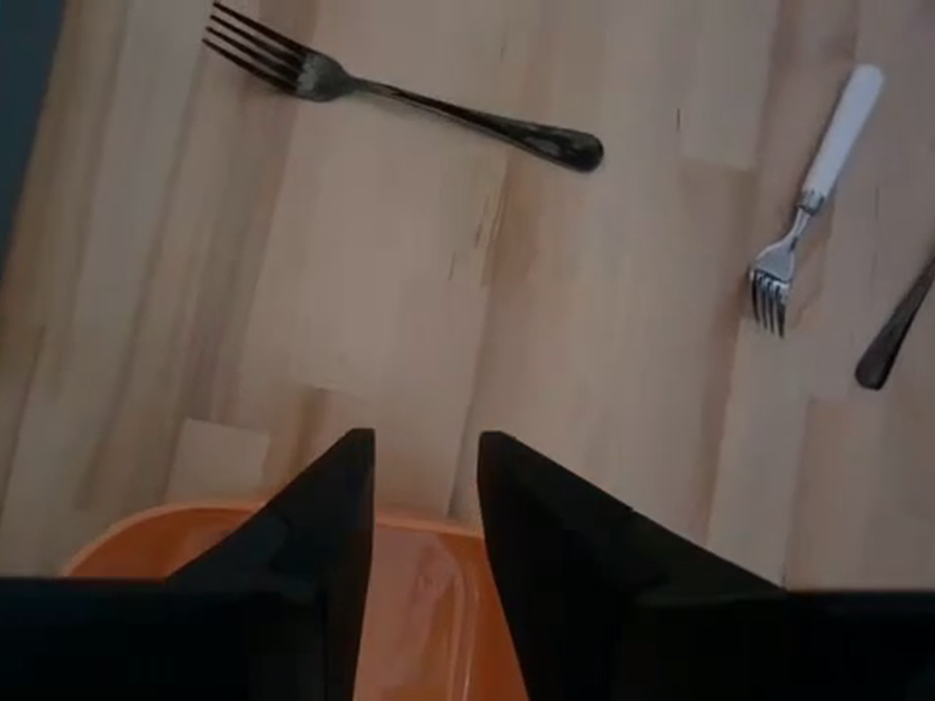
(1) Swiping the handle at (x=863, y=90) toward the gripper: left or right, from the camera's view?
A. left
B. right
Solution: A
(2) Could the gripper sweep through the whole left half of the photo and hit the handle?
A. yes
B. no
Solution: B
